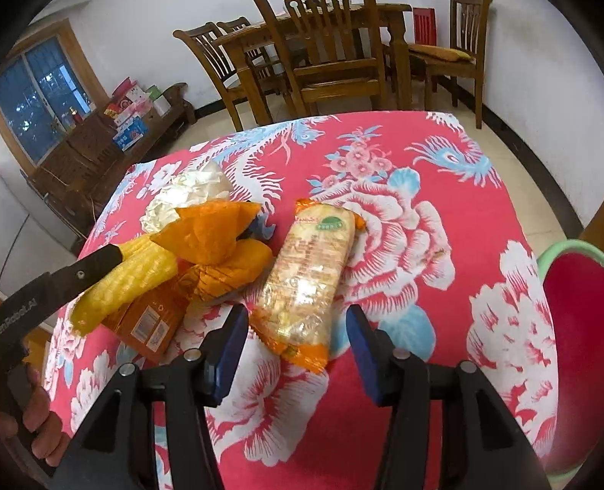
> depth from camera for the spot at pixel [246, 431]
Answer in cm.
That's 9.9cm.
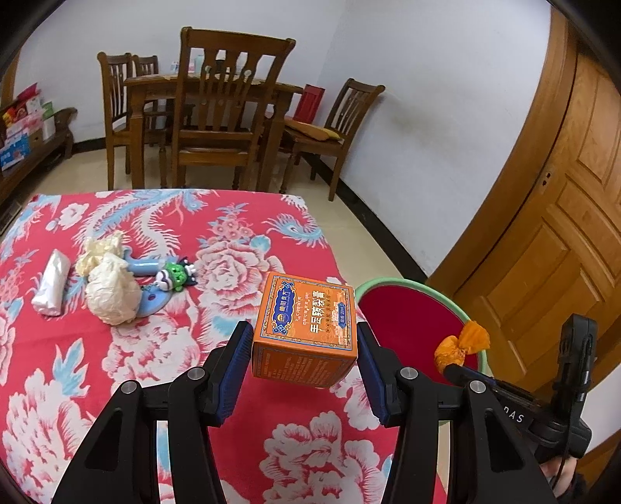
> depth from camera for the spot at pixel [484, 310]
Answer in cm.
That's 105.6cm.
